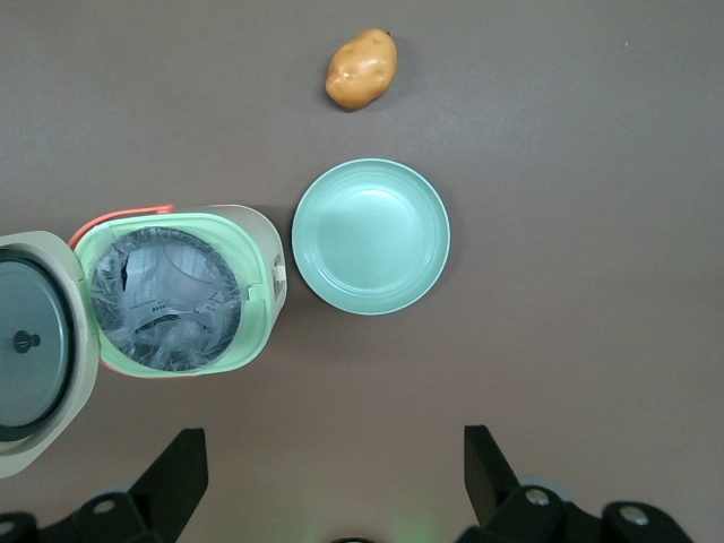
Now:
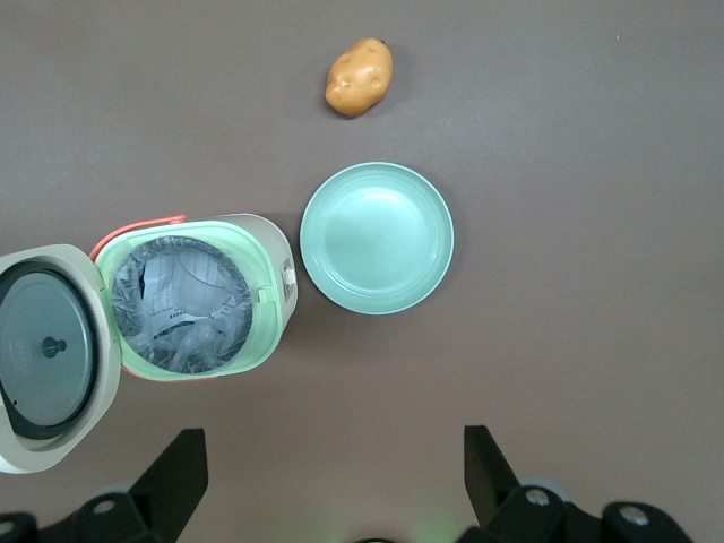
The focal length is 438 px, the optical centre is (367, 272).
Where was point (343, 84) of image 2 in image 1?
[345, 75]
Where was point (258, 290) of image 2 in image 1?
[248, 287]
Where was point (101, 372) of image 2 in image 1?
[77, 368]
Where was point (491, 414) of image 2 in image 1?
[481, 415]
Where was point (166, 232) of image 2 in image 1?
[153, 222]
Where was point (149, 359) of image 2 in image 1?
[130, 354]
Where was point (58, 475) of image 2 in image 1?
[27, 468]
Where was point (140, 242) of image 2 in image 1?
[124, 232]
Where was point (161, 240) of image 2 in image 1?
[146, 231]
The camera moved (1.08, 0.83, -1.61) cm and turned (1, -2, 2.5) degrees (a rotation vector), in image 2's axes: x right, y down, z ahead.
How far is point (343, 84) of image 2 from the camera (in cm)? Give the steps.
In image 1: (345, 75)
Lens distortion: small
Without the rotation = (345, 75) rotated by (-1, 2, -2.5) degrees = (352, 85)
Disparity in x = 352 - 343 = 9 px, too small to triangulate
Depth ≈ 50.1 cm
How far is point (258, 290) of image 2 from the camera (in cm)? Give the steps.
In image 1: (248, 287)
Lens distortion: small
Without the rotation = (248, 287) rotated by (-1, 2, -2.5) degrees = (265, 299)
Disparity in y = 299 - 290 = 9 px, too small to triangulate
Depth ≈ 42.4 cm
